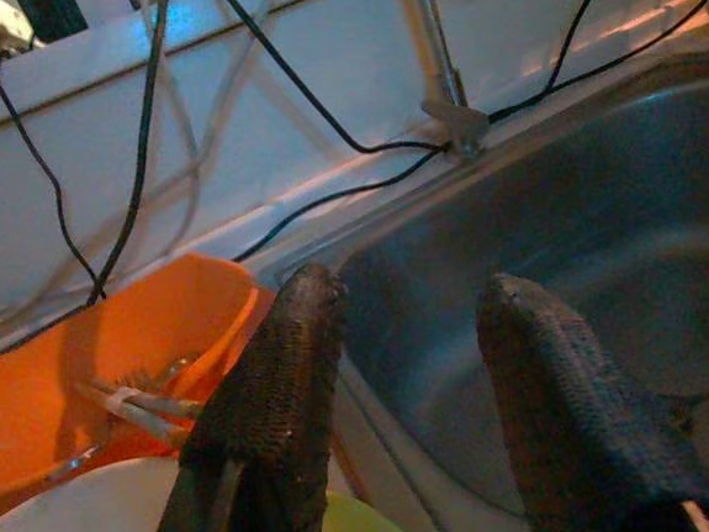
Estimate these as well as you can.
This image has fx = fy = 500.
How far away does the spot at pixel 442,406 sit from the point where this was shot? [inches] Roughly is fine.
20
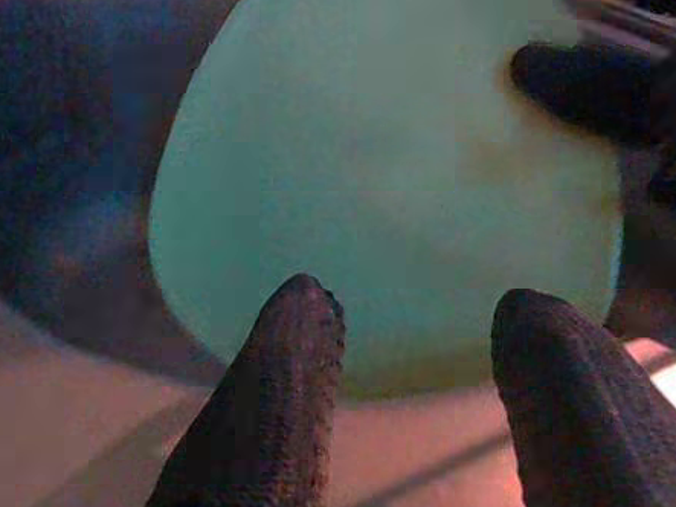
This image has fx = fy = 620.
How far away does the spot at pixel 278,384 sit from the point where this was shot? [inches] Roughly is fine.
3
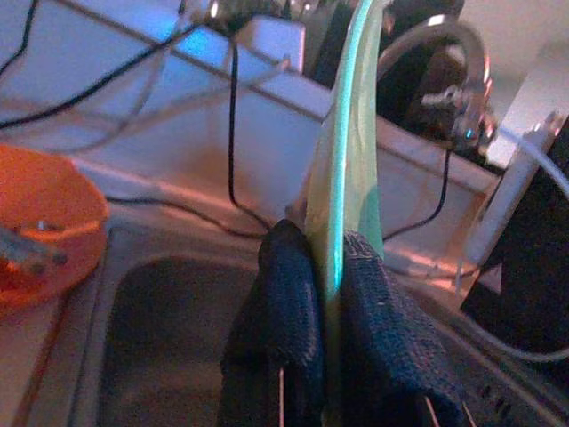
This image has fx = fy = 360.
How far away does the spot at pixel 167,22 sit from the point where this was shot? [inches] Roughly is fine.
16
